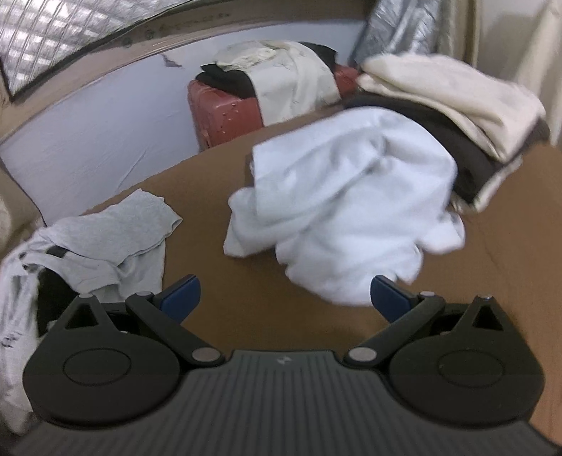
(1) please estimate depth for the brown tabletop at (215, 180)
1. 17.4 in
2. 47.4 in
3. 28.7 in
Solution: 1. 17.4 in
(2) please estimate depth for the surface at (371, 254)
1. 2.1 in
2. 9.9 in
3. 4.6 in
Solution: 2. 9.9 in
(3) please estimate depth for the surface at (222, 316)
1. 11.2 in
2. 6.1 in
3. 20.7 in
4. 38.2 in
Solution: 1. 11.2 in
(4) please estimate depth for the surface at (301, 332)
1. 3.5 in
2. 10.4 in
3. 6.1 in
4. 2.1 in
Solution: 2. 10.4 in
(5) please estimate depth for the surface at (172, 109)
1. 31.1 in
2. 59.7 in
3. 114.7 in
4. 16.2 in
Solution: 1. 31.1 in
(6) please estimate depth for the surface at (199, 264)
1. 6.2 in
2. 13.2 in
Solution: 2. 13.2 in
